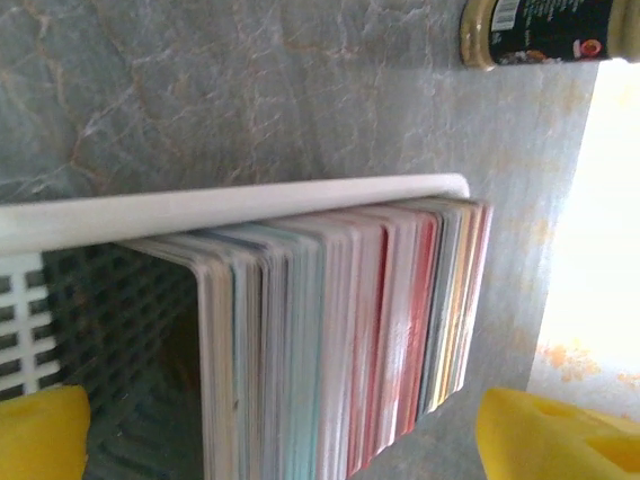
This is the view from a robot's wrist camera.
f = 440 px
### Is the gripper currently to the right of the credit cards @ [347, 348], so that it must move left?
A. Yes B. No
B

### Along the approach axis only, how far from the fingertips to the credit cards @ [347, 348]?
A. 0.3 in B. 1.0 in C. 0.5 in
B

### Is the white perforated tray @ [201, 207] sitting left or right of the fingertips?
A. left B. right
A

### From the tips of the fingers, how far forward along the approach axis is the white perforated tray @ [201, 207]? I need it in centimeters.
1.9 cm.

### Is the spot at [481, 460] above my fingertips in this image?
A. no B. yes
A

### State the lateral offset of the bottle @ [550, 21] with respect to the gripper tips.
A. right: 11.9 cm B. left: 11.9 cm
A

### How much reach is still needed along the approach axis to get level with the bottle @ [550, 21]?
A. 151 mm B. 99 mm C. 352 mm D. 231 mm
A

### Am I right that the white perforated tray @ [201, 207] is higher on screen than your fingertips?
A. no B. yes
B

